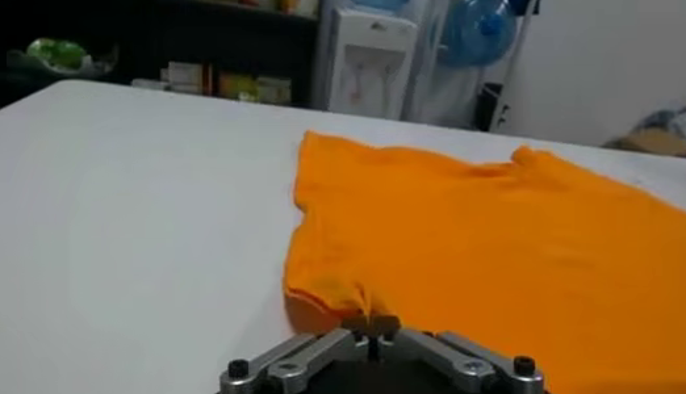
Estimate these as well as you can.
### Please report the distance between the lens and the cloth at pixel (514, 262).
Depth: 0.40 meters.

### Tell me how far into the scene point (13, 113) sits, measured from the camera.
Roughly 0.54 meters.

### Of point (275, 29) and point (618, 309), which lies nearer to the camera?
Point (618, 309) is closest.

